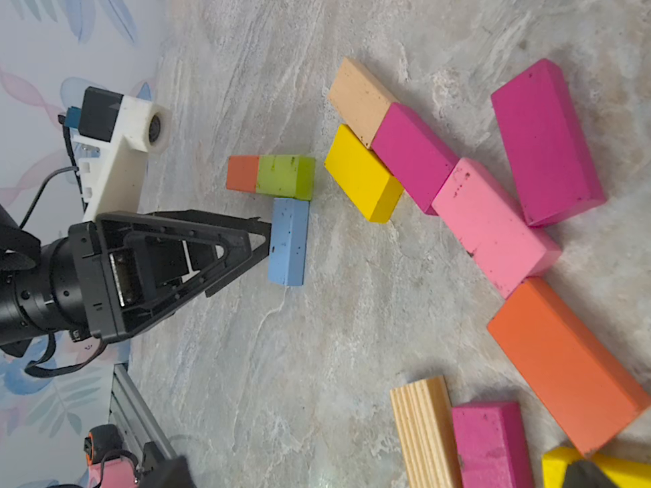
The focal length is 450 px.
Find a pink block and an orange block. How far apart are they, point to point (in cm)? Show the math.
Pink block: at (557, 183), depth: about 18.2 cm
Orange block: at (580, 381), depth: about 17.0 cm
Difference in the image plane: about 7.1 cm
Depth difference = 18.2 - 17.0 = 1.2 cm
Distance = sqrt(difference in the image plane^2 + depth difference^2) = sqrt(7.1^2 + 1.2^2) = 7.2 cm
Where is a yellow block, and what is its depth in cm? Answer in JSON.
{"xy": [352, 163], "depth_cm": 28.2}
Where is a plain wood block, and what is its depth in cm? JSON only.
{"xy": [423, 411], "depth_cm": 22.8}
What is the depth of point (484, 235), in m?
0.207
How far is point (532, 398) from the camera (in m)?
0.201
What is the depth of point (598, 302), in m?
0.182
